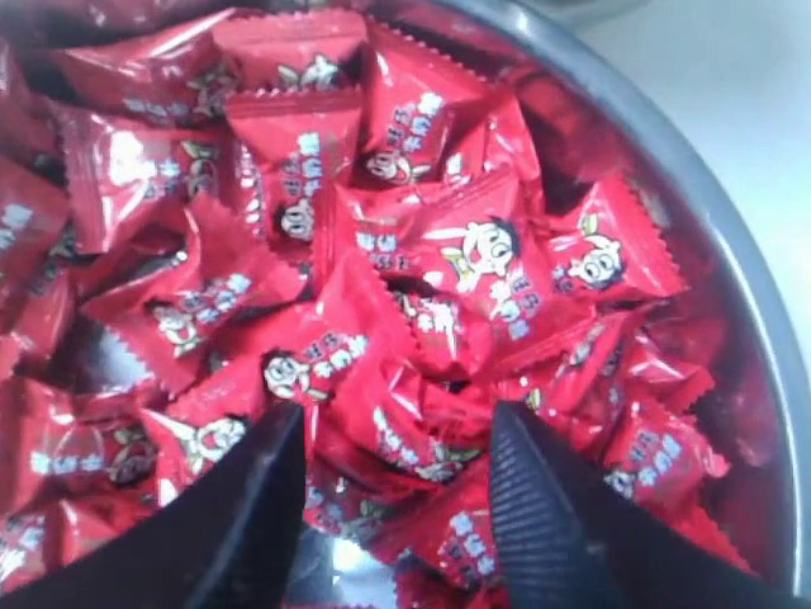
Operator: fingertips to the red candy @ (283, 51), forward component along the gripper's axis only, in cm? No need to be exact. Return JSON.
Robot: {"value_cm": 4}
